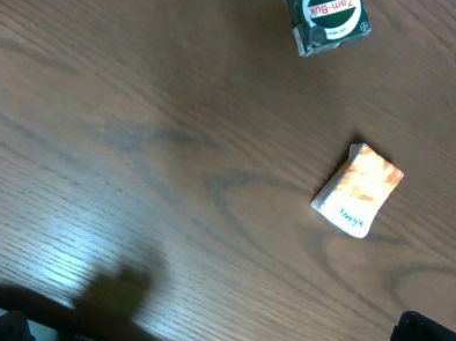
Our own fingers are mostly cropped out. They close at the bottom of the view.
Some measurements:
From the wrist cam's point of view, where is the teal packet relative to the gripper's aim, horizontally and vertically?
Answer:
right: 10.6 cm and up: 6.9 cm
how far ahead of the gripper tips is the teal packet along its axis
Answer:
roughly 28.8 cm
